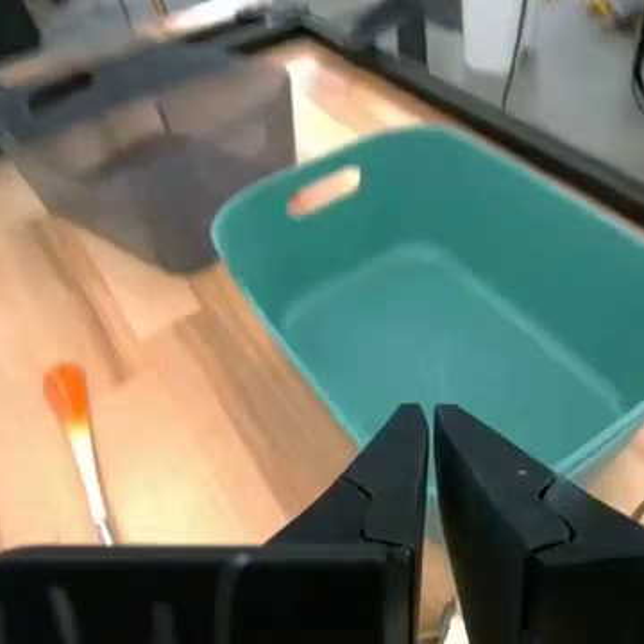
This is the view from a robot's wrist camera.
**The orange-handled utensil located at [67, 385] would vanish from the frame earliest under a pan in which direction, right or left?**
right

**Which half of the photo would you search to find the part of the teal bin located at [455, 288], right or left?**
right

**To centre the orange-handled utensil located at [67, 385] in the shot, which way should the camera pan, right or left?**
left

